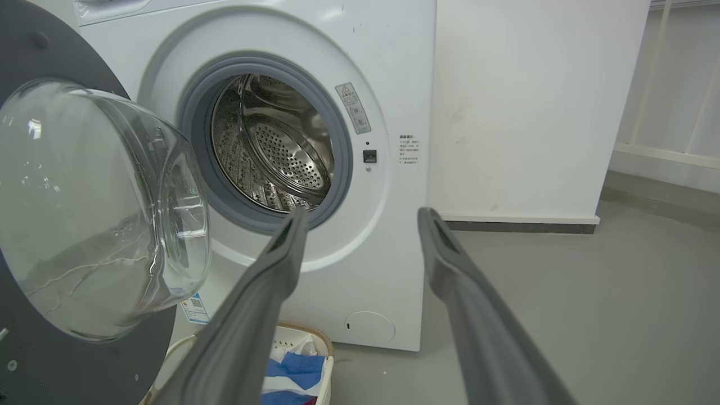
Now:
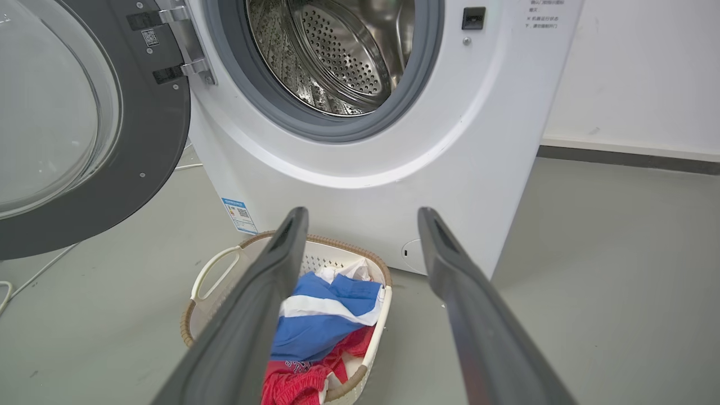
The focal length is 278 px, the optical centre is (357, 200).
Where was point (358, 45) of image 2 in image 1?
[302, 152]
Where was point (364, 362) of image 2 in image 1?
out of view
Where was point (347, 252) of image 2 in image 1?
[295, 331]
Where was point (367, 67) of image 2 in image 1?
[310, 168]
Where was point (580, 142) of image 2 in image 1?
[486, 217]
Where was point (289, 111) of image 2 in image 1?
[244, 211]
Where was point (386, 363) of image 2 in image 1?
out of view
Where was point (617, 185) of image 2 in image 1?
[519, 249]
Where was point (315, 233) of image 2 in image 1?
hidden
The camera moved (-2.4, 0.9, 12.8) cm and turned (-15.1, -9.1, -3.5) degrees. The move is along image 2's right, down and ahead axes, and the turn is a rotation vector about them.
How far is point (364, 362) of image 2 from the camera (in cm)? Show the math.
In image 1: out of view, so can't triangulate
Depth by eye: about 34.3 cm
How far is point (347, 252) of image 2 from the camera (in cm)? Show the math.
In image 1: (295, 331)
Lens distortion: small
Without the rotation = (295, 331) rotated by (15.1, 9.1, 3.5) degrees = (338, 245)
Shift in x = 338 - 347 = -9 px, too small to triangulate
Depth by eye: about 50.0 cm
